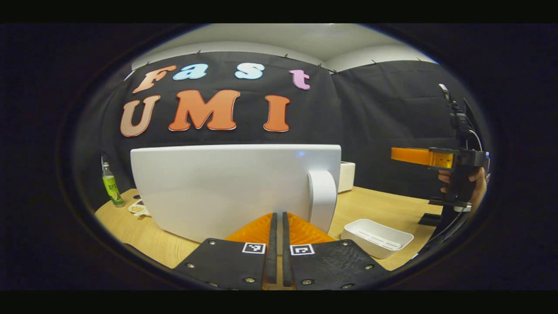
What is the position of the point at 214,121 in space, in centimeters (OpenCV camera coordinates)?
(-34.7, -23.1, 67.3)

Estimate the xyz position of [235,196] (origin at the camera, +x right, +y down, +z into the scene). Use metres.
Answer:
(-0.047, 0.047, 0.143)

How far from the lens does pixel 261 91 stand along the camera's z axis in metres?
0.765

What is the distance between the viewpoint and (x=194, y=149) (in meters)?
0.133

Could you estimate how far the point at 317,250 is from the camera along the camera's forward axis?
0.065m

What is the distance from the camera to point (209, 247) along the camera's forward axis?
0.205ft

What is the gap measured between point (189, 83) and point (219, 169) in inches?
34.61

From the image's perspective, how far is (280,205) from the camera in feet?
0.479

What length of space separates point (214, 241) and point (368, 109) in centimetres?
123.6

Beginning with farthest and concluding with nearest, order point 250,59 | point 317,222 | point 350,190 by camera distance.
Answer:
point 250,59 → point 350,190 → point 317,222

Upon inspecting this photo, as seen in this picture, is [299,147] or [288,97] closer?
[299,147]

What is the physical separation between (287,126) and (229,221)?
2.549 ft

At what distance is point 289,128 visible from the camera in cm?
85.1

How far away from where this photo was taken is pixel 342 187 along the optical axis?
55.6cm

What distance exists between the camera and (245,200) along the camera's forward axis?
0.144m

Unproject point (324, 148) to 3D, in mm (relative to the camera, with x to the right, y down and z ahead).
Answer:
(49, -13, 142)

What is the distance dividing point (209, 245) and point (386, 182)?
1004 millimetres

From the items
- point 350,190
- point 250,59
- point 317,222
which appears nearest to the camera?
point 317,222

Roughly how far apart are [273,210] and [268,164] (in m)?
0.060

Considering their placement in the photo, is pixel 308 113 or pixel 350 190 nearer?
pixel 350 190

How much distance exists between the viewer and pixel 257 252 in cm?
6.6

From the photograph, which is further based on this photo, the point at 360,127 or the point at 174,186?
the point at 360,127

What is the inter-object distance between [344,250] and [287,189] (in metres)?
0.092
